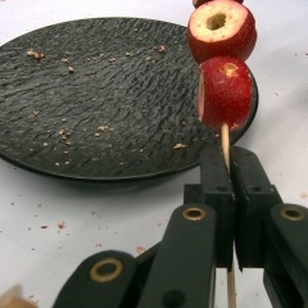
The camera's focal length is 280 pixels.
Operator: I'd like the distance from the camera to the spot at pixel x=60, y=66.
[A] 51 cm
[B] 75 cm
[C] 24 cm
[D] 36 cm
Robot: [C]
Operator: What is the depth value of the spot at pixel x=171, y=79?
[A] 46 cm
[B] 24 cm
[C] 87 cm
[D] 166 cm
Robot: [B]
Operator: Depth of the spot at pixel x=236, y=158 from the viewer?
[A] 6 cm
[B] 23 cm
[C] 14 cm
[D] 9 cm
Robot: [D]
Operator: I need to know: is the spot at pixel x=286, y=180 over 40 cm from the camera?
[A] No
[B] Yes
Robot: [A]
Operator: What's the range from the camera to the spot at pixel x=25, y=288?
[A] 88 cm
[B] 26 cm
[C] 14 cm
[D] 47 cm
Robot: [C]
Operator: Depth-wise, the spot at pixel x=286, y=163 or the spot at pixel x=103, y=99: which comes first?
[A] the spot at pixel x=286, y=163
[B] the spot at pixel x=103, y=99
Robot: [A]
